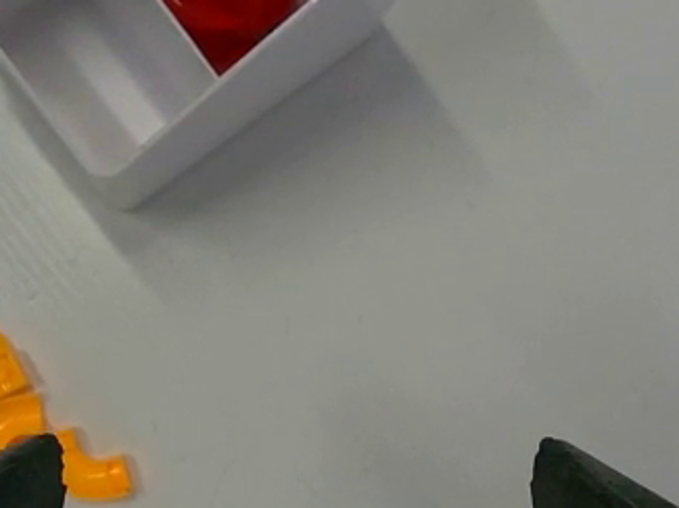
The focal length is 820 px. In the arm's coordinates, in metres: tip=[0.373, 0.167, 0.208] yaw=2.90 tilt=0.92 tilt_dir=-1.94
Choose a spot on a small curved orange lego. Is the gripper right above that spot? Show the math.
Small curved orange lego: at (101, 479)
Spot straight below the gripper: (238, 413)
Error right in the image ≈ -0.054 m
Error up in the image ≈ -0.027 m
Image right, in the arm's axes = (cos(yaw), sin(yaw)) = (cos(2.90), sin(2.90)) = (-0.971, 0.239)
Image up, in the arm's axes = (-sin(yaw), cos(yaw)) = (-0.239, -0.971)
Move = error right × image right + error up × image up = -0.054 × (-0.971, 0.239) + (-0.027) × (-0.239, -0.971) = (0.059, 0.013) m
Goal = tip + move = (0.373, 0.167) + (0.059, 0.013) = (0.432, 0.180) m
Length of the move = √(0.059² + 0.013²) = 0.060 m
Lined up (within 0.02 m)? 0.060 ≥ 0.02, so no
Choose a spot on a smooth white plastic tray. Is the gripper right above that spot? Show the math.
Smooth white plastic tray: at (78, 26)
Spot straight below the gripper: (238, 413)
Error right in the image ≈ -0.066 m
Error up in the image ≈ 0.157 m
Image right, in the arm's axes = (cos(yaw), sin(yaw)) = (cos(2.90), sin(2.90)) = (-0.971, 0.239)
Image up, in the arm's axes = (-sin(yaw), cos(yaw)) = (-0.239, -0.971)
Move = error right × image right + error up × image up = -0.066 × (-0.971, 0.239) + 0.157 × (-0.239, -0.971) = (0.027, -0.168) m
Goal = tip + move = (0.373, 0.167) + (0.027, -0.168) = (0.400, -0.001) m
Length of the move = √(0.027² + (-0.168)²) = 0.170 m
Lined up (within 0.02 m)? 0.170 ≥ 0.02, so no
